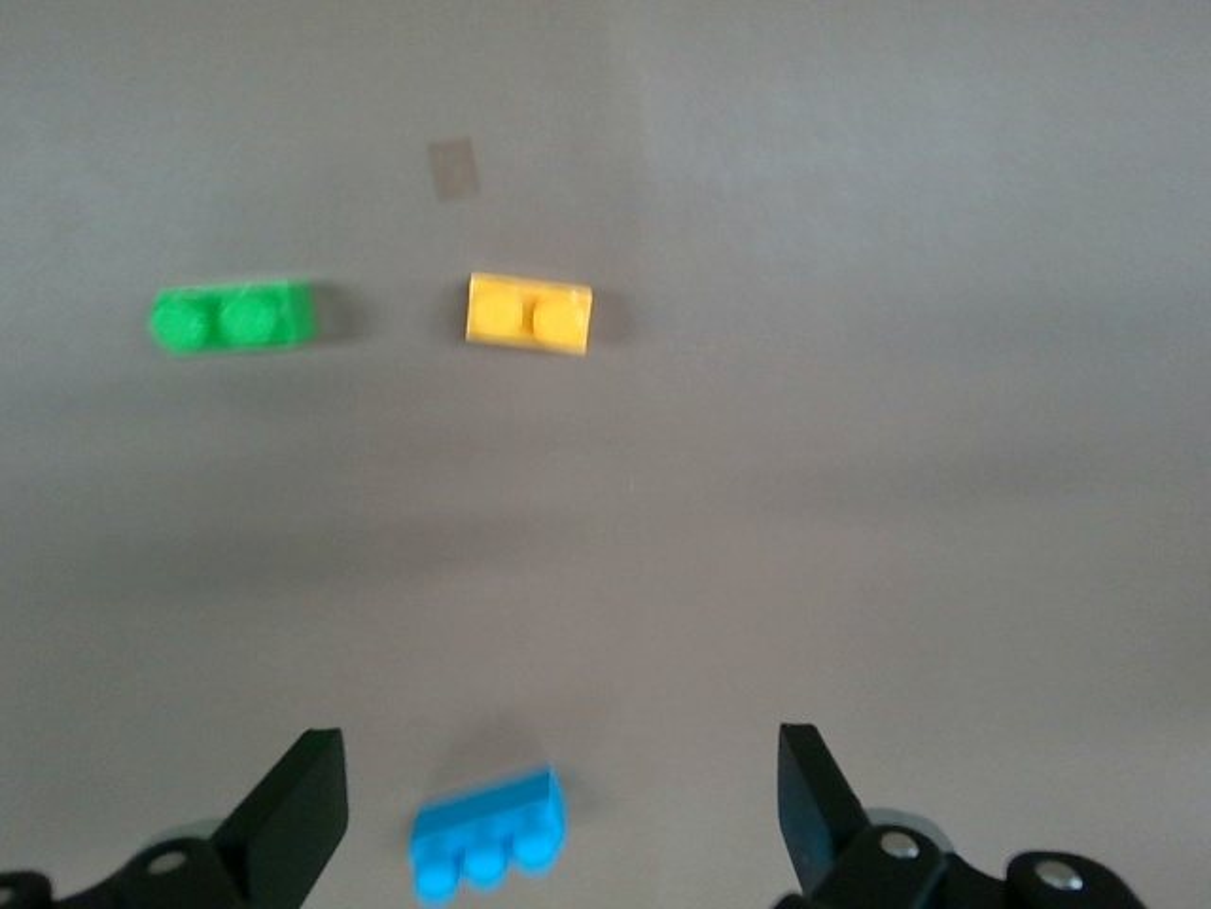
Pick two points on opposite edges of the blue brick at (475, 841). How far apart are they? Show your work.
Real size: about 9.8 cm
Opposite edges: (411, 862), (565, 814)
Size in pixels = sqrt((565 - 411)^2 + (862 - 814)^2) = 161 px
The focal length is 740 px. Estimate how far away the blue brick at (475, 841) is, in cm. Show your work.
Depth = focal length * real size / size in pixels = 740 * 9.8 / 161 = 45.0 cm
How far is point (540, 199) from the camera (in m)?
0.401
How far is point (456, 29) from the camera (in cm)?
37.5
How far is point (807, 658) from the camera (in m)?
0.490
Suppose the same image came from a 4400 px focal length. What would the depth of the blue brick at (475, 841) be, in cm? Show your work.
Depth = focal length * real size / size in pixels = 4400 * 9.8 / 161 = 267.8 cm
